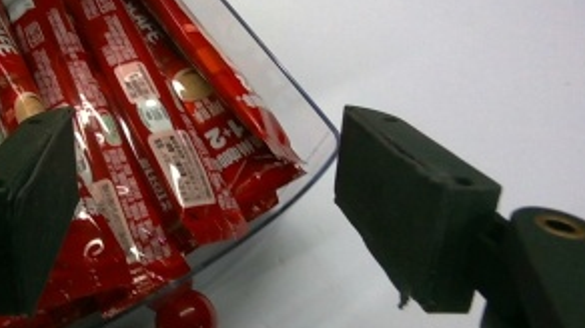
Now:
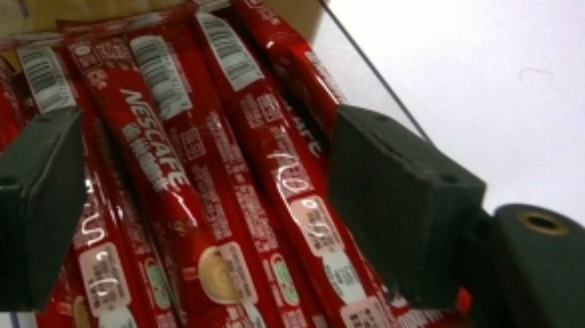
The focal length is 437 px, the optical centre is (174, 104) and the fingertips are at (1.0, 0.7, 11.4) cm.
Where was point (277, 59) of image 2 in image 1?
out of view
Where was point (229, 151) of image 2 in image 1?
[65, 36]
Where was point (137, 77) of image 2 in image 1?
out of view
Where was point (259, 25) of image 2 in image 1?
out of view
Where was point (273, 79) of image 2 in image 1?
out of view
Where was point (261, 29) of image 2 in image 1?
out of view
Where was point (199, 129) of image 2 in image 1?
[40, 22]
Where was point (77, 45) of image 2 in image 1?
out of view
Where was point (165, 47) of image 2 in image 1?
out of view
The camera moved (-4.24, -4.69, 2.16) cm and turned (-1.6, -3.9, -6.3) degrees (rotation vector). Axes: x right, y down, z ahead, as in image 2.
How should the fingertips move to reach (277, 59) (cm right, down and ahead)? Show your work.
Same point in image 1: out of view, so can't triangulate
Depth ~ 15.2 cm
Right of the camera = (x - centre x) * depth / focal length = (277 - 174) * 15.2 / 437 = 3.6 cm
Down from the camera = (y - centre y) * depth / focal length = (59 - 104) * 15.2 / 437 = -1.6 cm
From the fingertips = (right, down, depth) - fingertips = (3.6, -1.6, 15.2) - (1.0, 0.7, 11.4) = (2.6, -2.3, 3.8) cm
Between the fingers? no
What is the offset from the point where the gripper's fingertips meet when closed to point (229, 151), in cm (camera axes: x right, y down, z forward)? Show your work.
Same point in image 1: (65, 36)
Lens distortion: small
Without the rotation = (65, 36) rotated by (1.6, 3.9, 6.3) degrees = (104, 15)
Shift in y = 15 - 151 = -136 px
Pixels from centre = 15 - 104 = -89 px
Depth = (focal length * move down - pixels from centre * move ahead) / shift = (437 * (-4.69) - (-89) * 2.16) / (-136) = (-2049.53 - (-192.24)) / (-136) = -1857.29 / (-136) = 13.7 cm
Right of the camera = (x - centre x) * depth / focal length = (229 - 174) * 13.7 / 437 = 1.7 cm
Down from the camera = (y - centre y) * depth / focal length = (151 - 104) * 13.7 / 437 = 1.5 cm
From the fingertips = (right, down, depth) - fingertips = (1.7, 1.5, 13.7) - (1.0, 0.7, 11.4) = (0.7, 0.8, 2.3) cm
Between the fingers? no
